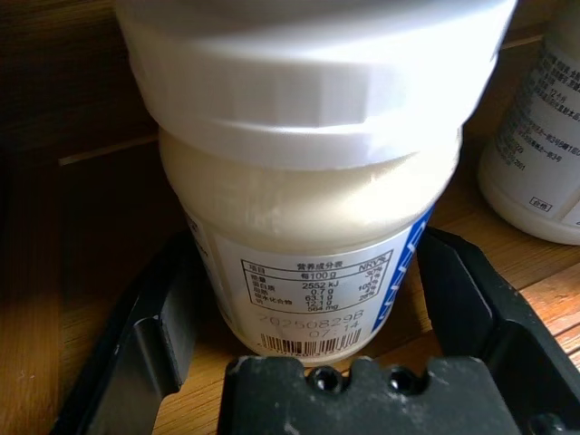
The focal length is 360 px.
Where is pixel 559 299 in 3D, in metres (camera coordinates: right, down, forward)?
(0.087, 0.026, 0.112)

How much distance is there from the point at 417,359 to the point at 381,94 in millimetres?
85

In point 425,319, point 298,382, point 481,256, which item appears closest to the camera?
point 298,382

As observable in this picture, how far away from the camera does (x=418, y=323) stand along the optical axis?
109 millimetres

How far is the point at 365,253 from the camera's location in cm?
6.4

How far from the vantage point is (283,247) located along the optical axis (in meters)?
0.06

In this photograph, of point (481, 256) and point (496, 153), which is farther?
point (496, 153)

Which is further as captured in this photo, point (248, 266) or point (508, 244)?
point (508, 244)

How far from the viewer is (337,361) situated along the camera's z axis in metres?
0.09

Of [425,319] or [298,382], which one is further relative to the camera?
[425,319]

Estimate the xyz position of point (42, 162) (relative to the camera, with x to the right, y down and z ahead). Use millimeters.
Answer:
(-113, -25, 160)

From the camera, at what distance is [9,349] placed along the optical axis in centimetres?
10.9

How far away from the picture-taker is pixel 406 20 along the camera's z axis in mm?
41

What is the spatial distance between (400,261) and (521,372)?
0.03 meters

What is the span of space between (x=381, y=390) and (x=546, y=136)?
0.09 meters

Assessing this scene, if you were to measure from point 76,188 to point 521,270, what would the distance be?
0.578 ft

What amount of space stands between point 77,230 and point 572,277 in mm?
179

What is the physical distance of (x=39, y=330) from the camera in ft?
0.37

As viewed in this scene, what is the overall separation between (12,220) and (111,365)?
4.55 inches

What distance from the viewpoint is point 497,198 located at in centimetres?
12.7

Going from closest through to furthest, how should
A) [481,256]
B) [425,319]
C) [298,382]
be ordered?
1. [298,382]
2. [481,256]
3. [425,319]

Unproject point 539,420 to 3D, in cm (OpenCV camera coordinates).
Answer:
(4.1, 3.3, 5.7)

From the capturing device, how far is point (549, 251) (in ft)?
0.40
